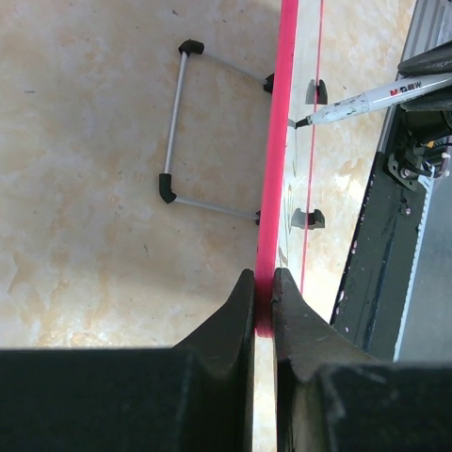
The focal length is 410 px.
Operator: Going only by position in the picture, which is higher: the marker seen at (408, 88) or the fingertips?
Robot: The marker seen at (408, 88).
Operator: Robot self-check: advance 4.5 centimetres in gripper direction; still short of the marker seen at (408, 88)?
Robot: Yep.
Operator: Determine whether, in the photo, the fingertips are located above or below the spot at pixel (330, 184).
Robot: Below.
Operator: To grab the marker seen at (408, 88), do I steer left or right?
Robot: right
